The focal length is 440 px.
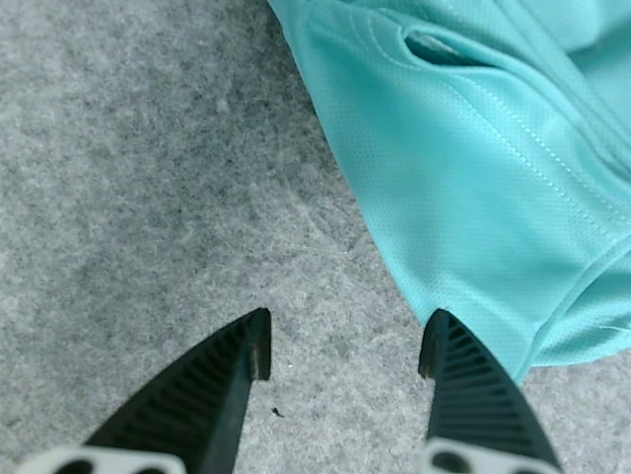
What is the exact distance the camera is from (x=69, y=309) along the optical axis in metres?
0.151

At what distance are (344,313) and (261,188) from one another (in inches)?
2.12

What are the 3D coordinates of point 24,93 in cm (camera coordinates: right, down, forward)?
(-9.5, -4.6, 14.2)

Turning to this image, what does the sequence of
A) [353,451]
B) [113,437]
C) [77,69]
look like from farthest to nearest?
1. [353,451]
2. [77,69]
3. [113,437]

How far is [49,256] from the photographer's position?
14.8 cm

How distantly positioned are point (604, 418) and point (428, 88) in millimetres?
147

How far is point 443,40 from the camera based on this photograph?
0.144 metres

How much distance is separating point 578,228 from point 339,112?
0.289 feet

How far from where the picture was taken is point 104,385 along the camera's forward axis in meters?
0.155

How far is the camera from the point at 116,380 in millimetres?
155

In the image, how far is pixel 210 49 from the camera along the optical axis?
147 mm

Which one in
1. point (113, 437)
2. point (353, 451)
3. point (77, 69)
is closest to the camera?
point (113, 437)

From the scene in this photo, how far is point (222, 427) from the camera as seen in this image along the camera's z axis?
88 mm

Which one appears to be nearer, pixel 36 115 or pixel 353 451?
pixel 36 115

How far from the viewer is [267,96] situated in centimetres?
15.1

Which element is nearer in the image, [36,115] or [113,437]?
[113,437]

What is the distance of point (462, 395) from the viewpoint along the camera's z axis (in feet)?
0.298

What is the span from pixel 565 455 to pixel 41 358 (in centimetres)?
19.9

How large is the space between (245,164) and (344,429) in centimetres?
10.3

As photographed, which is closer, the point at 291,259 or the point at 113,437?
the point at 113,437

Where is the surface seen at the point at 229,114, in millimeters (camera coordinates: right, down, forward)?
(-31, -41, 150)

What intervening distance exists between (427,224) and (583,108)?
0.065m

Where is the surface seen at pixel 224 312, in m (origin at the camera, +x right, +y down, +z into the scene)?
(-0.034, 0.026, 0.157)
